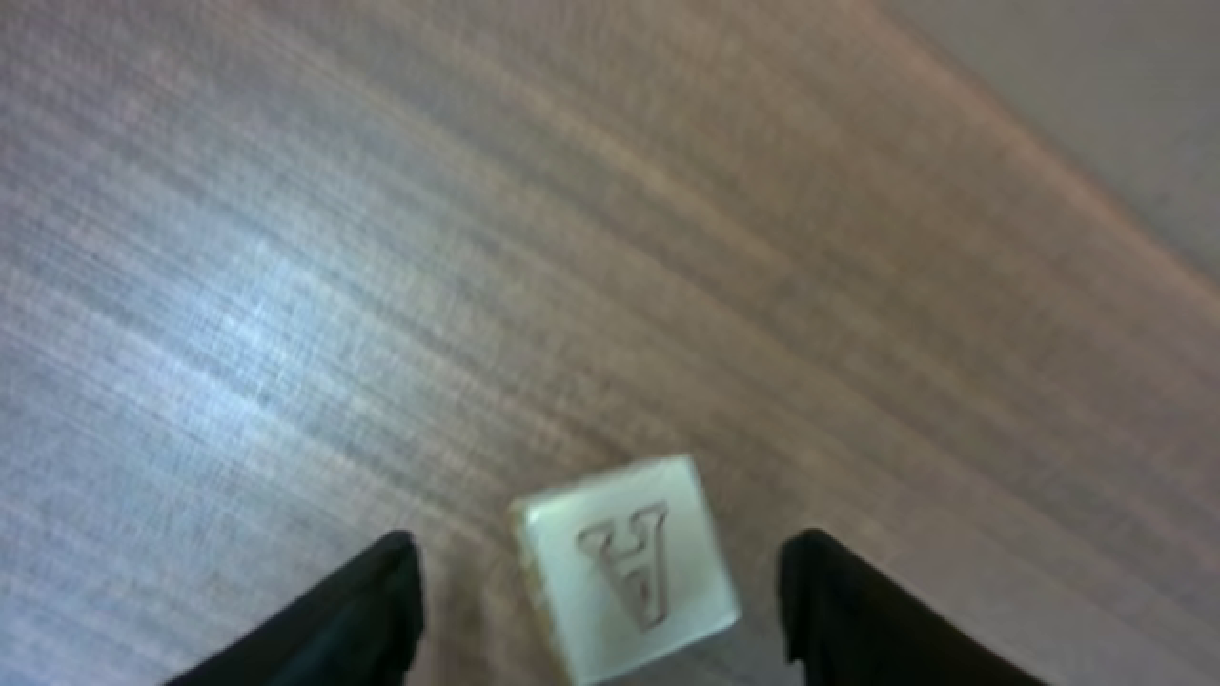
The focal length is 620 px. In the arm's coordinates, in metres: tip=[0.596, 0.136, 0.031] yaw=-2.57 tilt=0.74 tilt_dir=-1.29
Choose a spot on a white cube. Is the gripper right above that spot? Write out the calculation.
White cube: pixel (620, 551)
Going straight down, the gripper lands at: (589, 557)
Gap right in the picture ≈ 0.005 m
Gap up in the picture ≈ 0.000 m
Picture right, in the arm's axes = (cos(yaw), sin(yaw)) = (cos(-2.57), sin(-2.57)) = (-0.841, -0.541)
Picture up, in the arm's axes = (-sin(yaw), cos(yaw)) = (0.541, -0.841)
Move = gap right * picture right + gap up * picture up = 0.005 * (-0.841, -0.541) + 0.000 * (0.541, -0.841) = (-0.004, -0.003) m
New position = tip + move = (0.596, 0.136) + (-0.004, -0.003) = (0.592, 0.133) m
Length of the move = sqrt((-0.004)^2 + (-0.003)^2) = 0.005 m
Lined up (within 0.02 m)? 0.005 < 0.02, so yes
